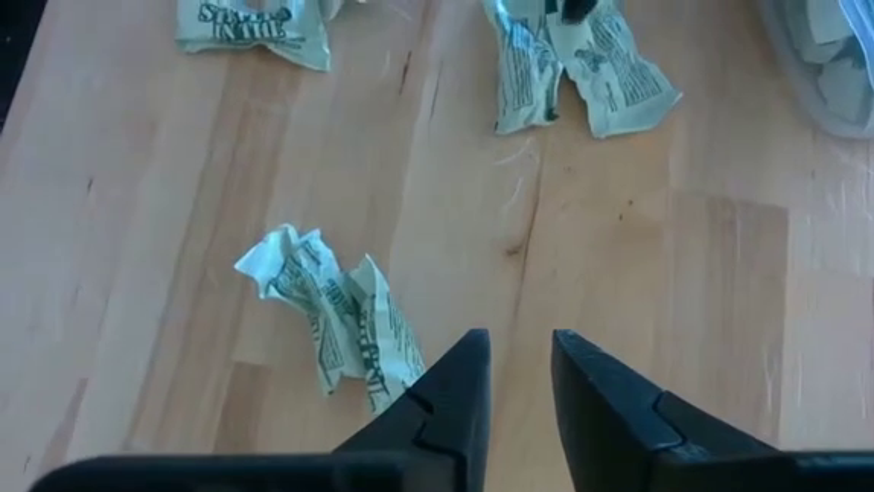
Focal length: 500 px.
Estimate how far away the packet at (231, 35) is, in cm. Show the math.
Actual span ≈ 5.1 cm
Edges: (177, 35), (326, 35)
Apparent span = 326 - 177 = 149 px
Depth = focal length · actual span / apparent span = 500 · 5.1 / 149 = 17.1 cm
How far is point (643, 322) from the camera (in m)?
0.164
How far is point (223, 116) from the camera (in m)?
0.172
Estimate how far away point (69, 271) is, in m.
0.162
